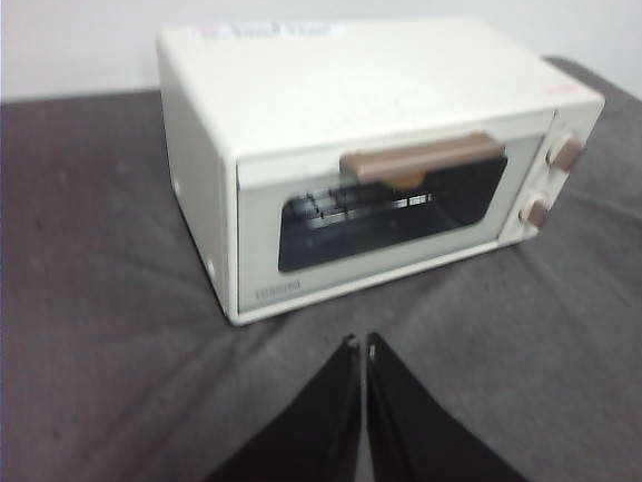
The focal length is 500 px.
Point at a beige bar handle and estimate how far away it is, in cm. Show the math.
Position in the image: (389, 165)
Edge pixels: (420, 145), (424, 172)
Size in pixels = √((424 − 420)² + (172 − 145)²) = 27 px
Actual size ≈ 2.0 cm
Depth = focal length × actual size / size in pixels = 500 × 2.0 / 27 = 37.0 cm
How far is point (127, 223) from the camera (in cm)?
53.8
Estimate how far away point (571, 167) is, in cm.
48.5
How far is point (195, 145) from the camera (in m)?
0.39
